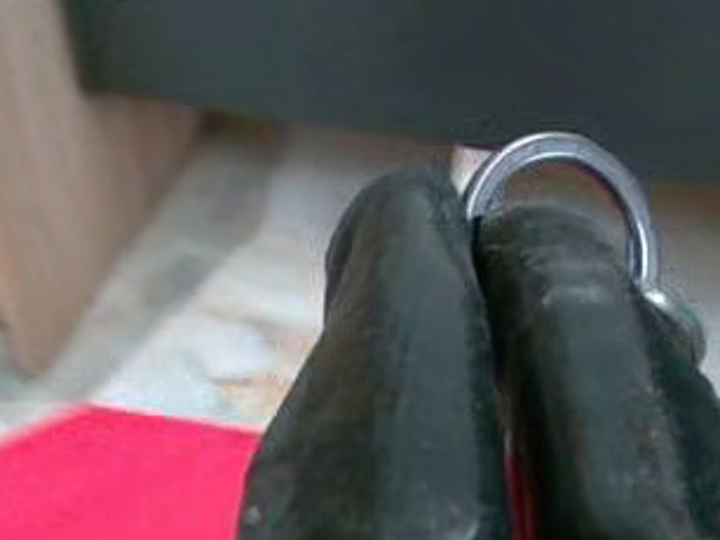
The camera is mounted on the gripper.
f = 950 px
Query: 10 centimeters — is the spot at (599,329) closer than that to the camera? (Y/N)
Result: Y.
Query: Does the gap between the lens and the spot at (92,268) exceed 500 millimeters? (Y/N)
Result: Y.
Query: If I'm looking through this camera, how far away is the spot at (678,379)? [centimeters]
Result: 6.3 centimeters.
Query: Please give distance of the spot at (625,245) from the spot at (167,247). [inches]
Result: 39.3 inches.
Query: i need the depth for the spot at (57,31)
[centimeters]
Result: 84.2 centimeters.
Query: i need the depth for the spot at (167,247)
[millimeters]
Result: 1072 millimeters.
